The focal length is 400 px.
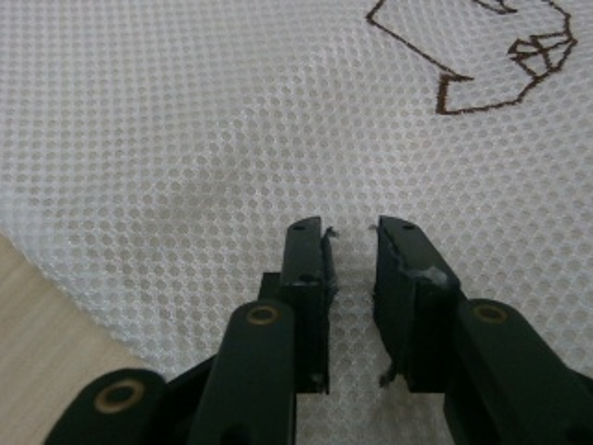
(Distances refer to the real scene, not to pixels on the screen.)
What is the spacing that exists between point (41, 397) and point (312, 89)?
0.12 metres

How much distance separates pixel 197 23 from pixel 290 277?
0.12 meters

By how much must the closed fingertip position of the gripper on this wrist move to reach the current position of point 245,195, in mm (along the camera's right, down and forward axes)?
(-30, -15, 0)

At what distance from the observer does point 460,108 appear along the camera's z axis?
13.3 cm

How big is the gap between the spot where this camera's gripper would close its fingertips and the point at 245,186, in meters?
0.04

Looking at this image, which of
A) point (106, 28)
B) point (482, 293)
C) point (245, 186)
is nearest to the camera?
point (482, 293)

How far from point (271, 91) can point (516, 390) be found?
11.4 cm

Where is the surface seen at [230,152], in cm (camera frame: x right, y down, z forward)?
(-2.0, -2.2, 12.8)

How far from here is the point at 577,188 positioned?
0.369 ft

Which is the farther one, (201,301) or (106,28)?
(106,28)

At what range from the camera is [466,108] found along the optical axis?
0.434ft

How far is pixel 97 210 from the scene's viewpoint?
0.12 meters

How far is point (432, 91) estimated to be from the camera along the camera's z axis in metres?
0.14

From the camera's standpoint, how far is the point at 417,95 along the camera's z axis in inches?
5.36

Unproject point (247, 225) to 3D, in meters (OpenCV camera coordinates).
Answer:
(-0.012, 0.001, 0.104)

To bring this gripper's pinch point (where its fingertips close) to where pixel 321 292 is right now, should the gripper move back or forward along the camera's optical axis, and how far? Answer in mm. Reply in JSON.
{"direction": "back", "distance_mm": 41}

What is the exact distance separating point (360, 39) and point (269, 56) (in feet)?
0.11

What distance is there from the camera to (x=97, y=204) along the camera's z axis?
12.5 centimetres

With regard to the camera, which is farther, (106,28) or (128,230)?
(106,28)

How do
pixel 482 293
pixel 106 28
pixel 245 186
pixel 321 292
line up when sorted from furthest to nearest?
pixel 106 28, pixel 245 186, pixel 482 293, pixel 321 292

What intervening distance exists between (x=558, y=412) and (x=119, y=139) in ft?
0.45

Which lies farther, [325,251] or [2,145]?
[2,145]

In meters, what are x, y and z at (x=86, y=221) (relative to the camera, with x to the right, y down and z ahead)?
(-0.062, 0.000, 0.122)

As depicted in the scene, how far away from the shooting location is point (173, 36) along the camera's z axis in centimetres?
14.9

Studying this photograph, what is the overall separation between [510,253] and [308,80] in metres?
0.08

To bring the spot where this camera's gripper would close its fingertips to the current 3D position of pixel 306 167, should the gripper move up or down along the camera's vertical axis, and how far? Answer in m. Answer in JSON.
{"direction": "up", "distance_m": 0.024}

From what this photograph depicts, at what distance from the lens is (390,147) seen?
0.435ft
